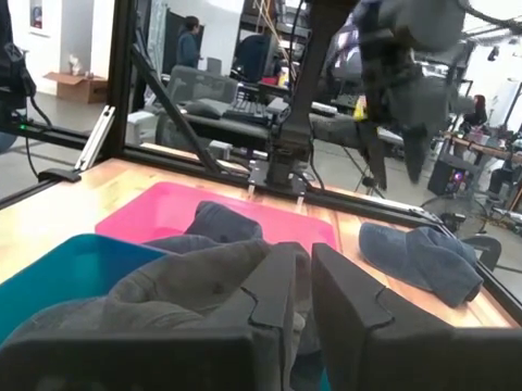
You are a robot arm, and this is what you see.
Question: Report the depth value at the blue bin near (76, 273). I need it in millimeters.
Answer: About 322mm

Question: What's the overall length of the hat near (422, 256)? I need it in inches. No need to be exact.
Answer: About 7in

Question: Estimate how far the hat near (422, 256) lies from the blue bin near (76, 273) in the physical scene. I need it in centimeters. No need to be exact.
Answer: About 46cm

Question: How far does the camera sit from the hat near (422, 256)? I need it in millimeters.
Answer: About 529mm

